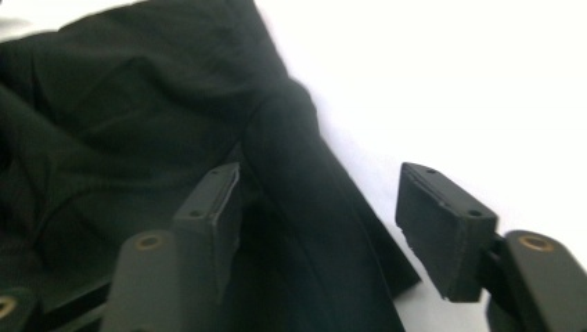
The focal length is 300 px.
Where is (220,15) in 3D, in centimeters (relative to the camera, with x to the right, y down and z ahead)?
(-4.7, -9.9, 19.7)

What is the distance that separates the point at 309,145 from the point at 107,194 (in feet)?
0.34

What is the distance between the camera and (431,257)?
0.08 m

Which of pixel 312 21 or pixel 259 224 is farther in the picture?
pixel 312 21

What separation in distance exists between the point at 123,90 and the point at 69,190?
6.4 centimetres

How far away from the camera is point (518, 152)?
145mm

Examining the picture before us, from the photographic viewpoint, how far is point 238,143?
15.5 cm

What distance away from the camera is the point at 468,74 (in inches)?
6.74

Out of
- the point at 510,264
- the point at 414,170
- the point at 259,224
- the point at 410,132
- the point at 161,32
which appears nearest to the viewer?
the point at 510,264

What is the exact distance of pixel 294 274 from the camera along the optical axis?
110 millimetres

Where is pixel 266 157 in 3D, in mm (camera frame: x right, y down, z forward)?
(-12, -5, 142)

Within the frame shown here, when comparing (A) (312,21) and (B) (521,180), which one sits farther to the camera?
(A) (312,21)

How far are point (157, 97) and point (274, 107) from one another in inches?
2.84

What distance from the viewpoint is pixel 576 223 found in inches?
4.94

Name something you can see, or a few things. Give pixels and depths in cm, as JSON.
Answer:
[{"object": "cloth", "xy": [139, 104], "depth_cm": 17.1}]

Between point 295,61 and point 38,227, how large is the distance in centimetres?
16.7

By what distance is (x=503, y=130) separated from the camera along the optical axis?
15.1 centimetres

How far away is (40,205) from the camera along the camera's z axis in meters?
0.15
